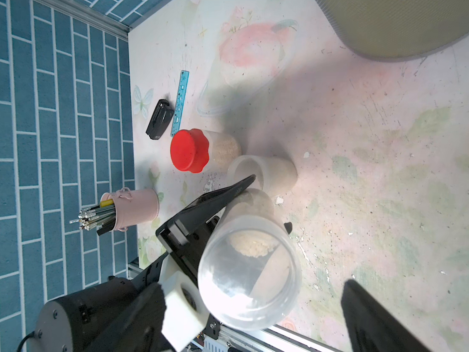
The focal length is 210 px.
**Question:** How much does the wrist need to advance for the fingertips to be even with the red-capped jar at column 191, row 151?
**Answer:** In the pointing direction, the distance still to close between the jaws and the red-capped jar at column 191, row 151 is 10.3in.

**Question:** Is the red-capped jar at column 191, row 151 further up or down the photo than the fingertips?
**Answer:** The red-capped jar at column 191, row 151 is further up in the photo.

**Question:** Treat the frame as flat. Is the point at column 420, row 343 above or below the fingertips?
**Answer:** In the frame, the point at column 420, row 343 is below the fingertips.

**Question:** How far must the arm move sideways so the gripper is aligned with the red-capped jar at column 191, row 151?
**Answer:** The lateral move that lines the hand up with the red-capped jar at column 191, row 151 is 3.7in left.

